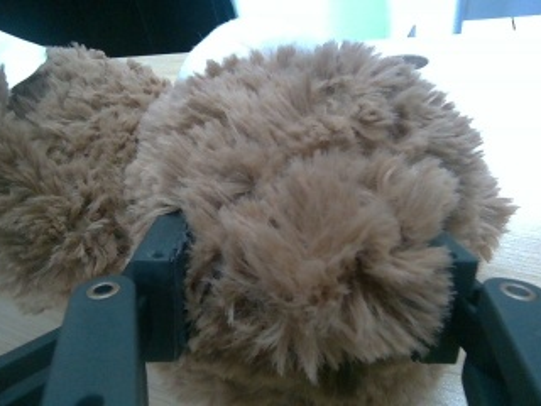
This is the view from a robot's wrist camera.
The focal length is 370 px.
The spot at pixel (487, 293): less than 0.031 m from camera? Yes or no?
no
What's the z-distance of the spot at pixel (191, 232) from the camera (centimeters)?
7.8 cm
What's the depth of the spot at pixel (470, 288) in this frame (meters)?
0.072 m
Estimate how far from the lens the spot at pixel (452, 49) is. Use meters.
0.385 m
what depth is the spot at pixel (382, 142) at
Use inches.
3.2 in
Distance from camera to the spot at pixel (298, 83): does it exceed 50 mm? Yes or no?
yes
